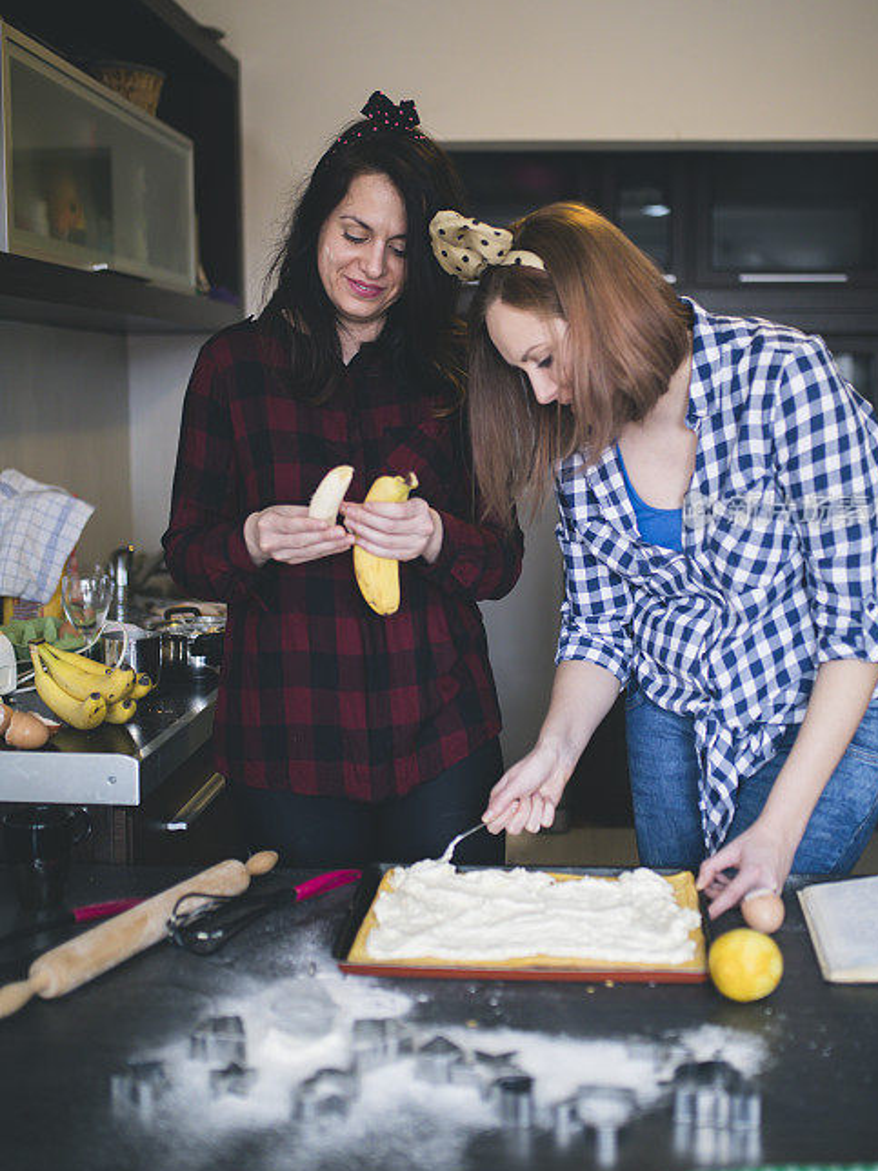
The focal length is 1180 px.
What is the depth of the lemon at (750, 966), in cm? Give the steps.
Edge pixels: (707, 964), (783, 964)
Actual size ≈ 6.4 cm
Apparent size = 783 - 707 = 76 px
Distance = focal length * actual size / apparent size = 1180 * 6.4 / 76 = 99.4 cm
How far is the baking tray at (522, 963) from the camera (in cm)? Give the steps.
Edge pixels: (355, 925), (704, 932)
Actual size ≈ 30.9 cm
Apparent size = sqrt((704 - 355)^2 + (932 - 925)^2) = 349 px
Distance = focal length * actual size / apparent size = 1180 * 30.9 / 349 = 104.5 cm
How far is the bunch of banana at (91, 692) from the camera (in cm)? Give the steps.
Edge pixels: (30, 654), (152, 688)
Actual size ≈ 20.6 cm
Apparent size = sqrt((152 - 30)^2 + (688 - 654)^2) = 127 px
Distance = focal length * actual size / apparent size = 1180 * 20.6 / 127 = 191.4 cm
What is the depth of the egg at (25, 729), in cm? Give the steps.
Edge pixels: (0, 731), (50, 731)
Actual size ≈ 7.7 cm
Apparent size = 50 - 0 = 50 px
Distance = focal length * actual size / apparent size = 1180 * 7.7 / 50 = 181.7 cm
